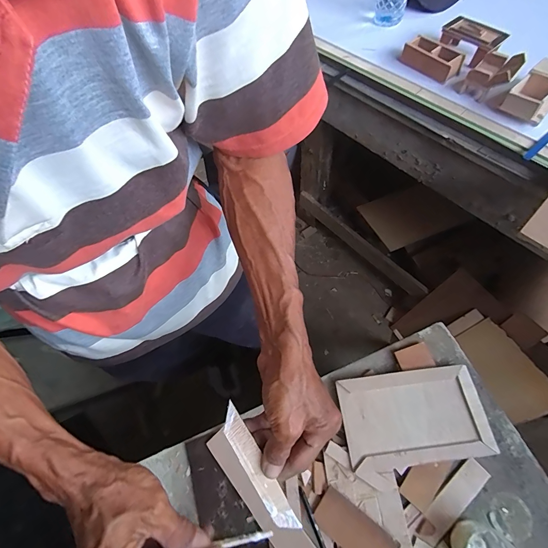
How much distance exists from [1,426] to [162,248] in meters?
0.206

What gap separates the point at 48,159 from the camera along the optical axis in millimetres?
176

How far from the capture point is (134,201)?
0.800ft

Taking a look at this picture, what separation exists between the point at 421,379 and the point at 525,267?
0.902 m

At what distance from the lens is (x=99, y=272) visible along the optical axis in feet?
1.112

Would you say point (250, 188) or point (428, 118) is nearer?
point (250, 188)

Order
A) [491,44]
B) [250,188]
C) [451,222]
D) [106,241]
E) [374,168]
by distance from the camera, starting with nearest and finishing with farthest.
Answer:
1. [106,241]
2. [250,188]
3. [491,44]
4. [451,222]
5. [374,168]

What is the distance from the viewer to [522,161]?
0.563 metres

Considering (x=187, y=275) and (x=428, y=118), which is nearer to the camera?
(x=187, y=275)

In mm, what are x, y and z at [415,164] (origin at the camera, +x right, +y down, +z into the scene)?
(322, -252, 736)

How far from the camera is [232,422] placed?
317mm

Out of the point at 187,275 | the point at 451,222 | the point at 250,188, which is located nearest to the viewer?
the point at 250,188

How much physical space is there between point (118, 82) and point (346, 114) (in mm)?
731

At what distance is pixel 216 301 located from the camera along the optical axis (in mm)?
530

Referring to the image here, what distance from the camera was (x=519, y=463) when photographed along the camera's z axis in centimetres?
50.6

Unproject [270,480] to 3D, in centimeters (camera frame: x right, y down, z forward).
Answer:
(-0.4, 18.6, 31.0)

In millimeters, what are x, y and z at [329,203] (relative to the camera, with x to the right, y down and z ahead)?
(213, -275, 1258)

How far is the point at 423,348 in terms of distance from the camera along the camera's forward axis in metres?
0.577

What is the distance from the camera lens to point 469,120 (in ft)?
1.975

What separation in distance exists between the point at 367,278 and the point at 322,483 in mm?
867

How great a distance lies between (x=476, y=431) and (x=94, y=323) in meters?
0.556

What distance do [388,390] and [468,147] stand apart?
0.468 metres

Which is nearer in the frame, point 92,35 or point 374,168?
point 92,35
